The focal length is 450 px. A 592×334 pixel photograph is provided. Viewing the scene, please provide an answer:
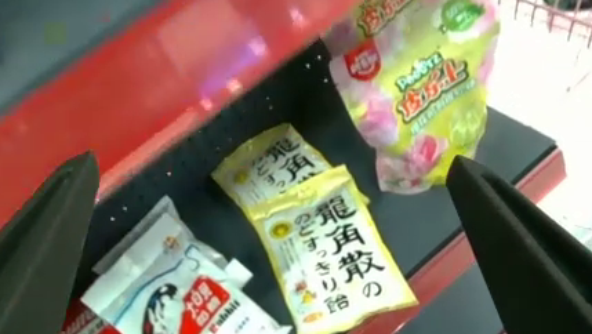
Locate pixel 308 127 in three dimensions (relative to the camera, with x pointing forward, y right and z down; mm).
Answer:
(649, 16, -54)

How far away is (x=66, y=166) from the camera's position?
0.110 metres

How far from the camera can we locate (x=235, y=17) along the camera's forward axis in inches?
6.40

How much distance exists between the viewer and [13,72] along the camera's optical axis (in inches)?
5.70

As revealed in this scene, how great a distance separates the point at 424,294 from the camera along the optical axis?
518mm

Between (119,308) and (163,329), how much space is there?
2.50 inches

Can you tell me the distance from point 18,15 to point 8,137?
0.063 metres

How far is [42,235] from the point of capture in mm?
89

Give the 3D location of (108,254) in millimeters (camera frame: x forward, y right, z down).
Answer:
(576, -251, 118)

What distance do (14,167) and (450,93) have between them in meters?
0.443

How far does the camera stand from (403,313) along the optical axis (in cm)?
51.3

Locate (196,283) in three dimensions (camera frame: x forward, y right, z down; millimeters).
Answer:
(501, -113, 133)

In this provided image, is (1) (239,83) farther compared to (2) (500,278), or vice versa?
(1) (239,83)

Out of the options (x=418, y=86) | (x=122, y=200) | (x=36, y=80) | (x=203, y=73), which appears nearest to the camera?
(x=36, y=80)

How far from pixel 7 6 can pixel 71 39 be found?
59mm

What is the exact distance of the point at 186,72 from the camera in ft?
0.522

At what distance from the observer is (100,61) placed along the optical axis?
0.475ft

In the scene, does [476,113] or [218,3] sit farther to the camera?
[476,113]

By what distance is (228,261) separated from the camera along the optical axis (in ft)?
1.828

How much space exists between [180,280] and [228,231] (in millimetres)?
101

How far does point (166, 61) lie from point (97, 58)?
0.023 meters

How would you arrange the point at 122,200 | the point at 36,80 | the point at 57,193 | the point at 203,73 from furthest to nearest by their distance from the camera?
the point at 122,200, the point at 203,73, the point at 36,80, the point at 57,193

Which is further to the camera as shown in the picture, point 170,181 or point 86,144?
point 170,181
